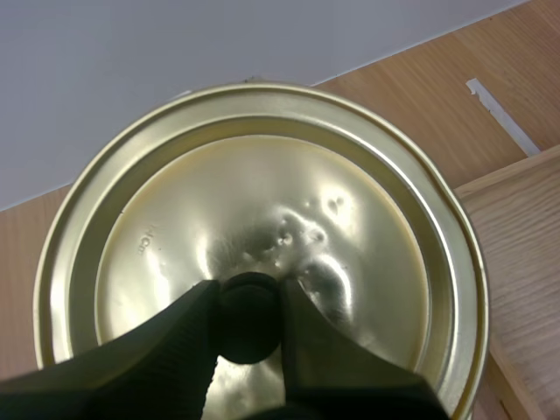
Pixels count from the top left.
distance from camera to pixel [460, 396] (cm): 12
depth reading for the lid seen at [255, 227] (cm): 14
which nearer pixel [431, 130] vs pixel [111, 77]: pixel [111, 77]
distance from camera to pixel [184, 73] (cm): 24
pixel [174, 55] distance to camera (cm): 23
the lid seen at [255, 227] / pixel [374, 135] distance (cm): 6
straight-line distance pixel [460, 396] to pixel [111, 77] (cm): 26
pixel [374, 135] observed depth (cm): 13
